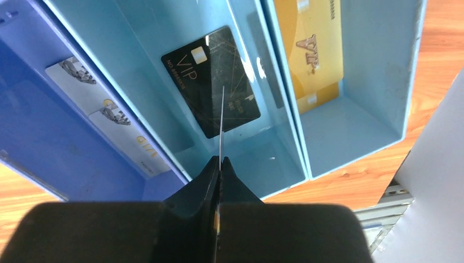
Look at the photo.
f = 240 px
Q1. From the camera, how far is the black card at x=210, y=82?
A) 96 mm
B) 187 mm
A1. B) 187 mm

Q2. Would the black card at x=210, y=82 go between two walls 20 mm apart?
A) Yes
B) No
A2. B) No

Q3. What's the depth to the thin card at x=221, y=126?
A) 102 mm
B) 49 mm
C) 211 mm
A3. C) 211 mm

